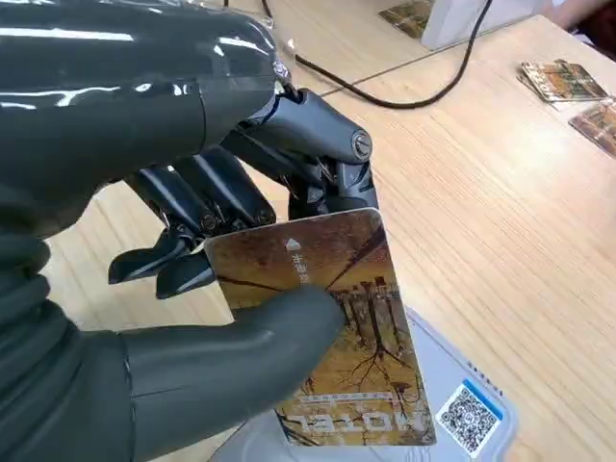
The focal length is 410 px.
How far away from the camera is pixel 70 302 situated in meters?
0.197

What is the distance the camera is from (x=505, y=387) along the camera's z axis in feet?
0.586

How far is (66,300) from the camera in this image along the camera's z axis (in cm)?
19.7

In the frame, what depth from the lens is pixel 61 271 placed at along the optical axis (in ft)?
0.673

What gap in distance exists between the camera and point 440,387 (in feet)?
0.562

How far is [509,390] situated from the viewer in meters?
0.178
